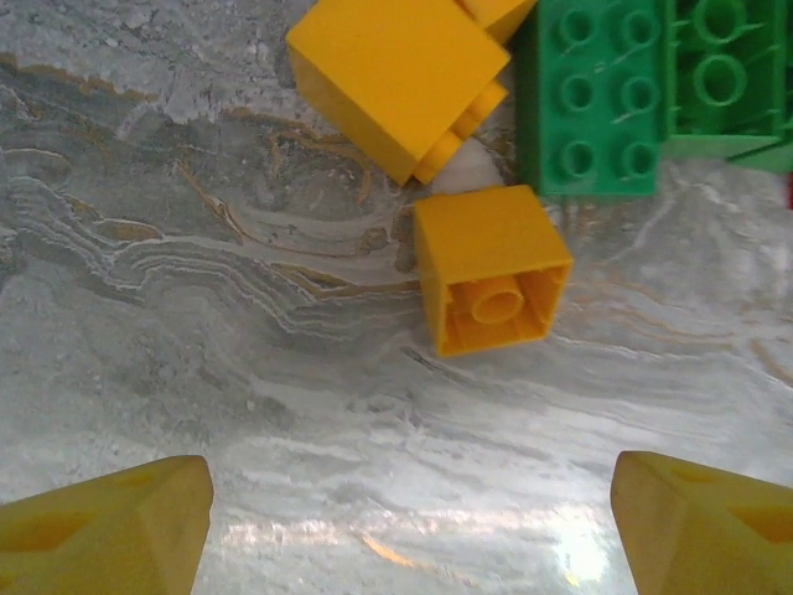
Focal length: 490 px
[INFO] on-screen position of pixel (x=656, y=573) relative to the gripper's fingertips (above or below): below
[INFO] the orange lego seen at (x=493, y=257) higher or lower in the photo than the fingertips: higher
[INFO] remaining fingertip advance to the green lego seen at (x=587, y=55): 6.8 cm
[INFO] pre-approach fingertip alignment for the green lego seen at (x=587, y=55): right: 4.5 cm / up: 7.5 cm
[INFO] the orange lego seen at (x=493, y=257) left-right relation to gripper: right
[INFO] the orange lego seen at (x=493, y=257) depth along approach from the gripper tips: 3.6 cm
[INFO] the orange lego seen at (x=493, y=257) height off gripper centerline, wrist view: up: 3.2 cm
